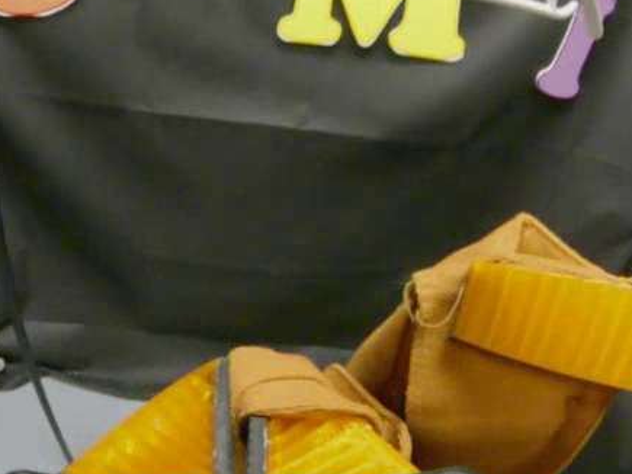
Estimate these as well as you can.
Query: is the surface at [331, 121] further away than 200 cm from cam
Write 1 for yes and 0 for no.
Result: 0
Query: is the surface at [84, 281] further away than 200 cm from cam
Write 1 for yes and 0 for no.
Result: 0
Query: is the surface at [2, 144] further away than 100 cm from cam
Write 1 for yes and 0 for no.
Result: 0
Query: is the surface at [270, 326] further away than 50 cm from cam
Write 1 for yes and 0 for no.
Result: 1
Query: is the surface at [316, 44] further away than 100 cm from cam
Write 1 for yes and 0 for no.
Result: 0
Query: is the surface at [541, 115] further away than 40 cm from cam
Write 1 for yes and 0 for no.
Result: 1
